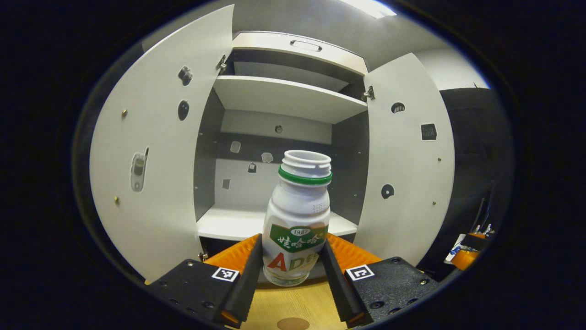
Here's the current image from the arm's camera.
Q1. Say how far the drink bottle located at (297,220) is from the open cabinet located at (293,98). Answer in a sentence.
A1. The distance from the drink bottle located at (297,220) to the open cabinet located at (293,98) is 44.2 centimeters.

Q2. Checking: how far is the point at (183,196) from the point at (243,228)? Answer in a sentence.
A2. Between the point at (183,196) and the point at (243,228), the distance is 18.7 centimeters.

Q3. which one closer to camera, the drink bottle located at (297,220) or the open cabinet located at (293,98)? Answer in a sentence.
A3. In the depth comparison of the drink bottle located at (297,220) and the open cabinet located at (293,98), the closer one is the drink bottle.

Q4. What's the distance from my viewpoint to the point at (395,118)? Answer in a sentence.
A4. The photo places the point at (395,118) at a depth of 29.4 centimeters.

Q5. Find the depth of the point at (347,63). Answer in a sentence.
A5. The range from the camera to the point at (347,63) is 37.4 centimeters.

Q6. How far away does the point at (232,232) sit from the point where this was shot? Answer in a sentence.
A6. The distance from the camera to the point at (232,232) is 31.3 centimeters.

Q7. Report the depth value at the point at (183,196). Answer in a sentence.
A7. The scene depth at the point at (183,196) is 23.4 centimeters.

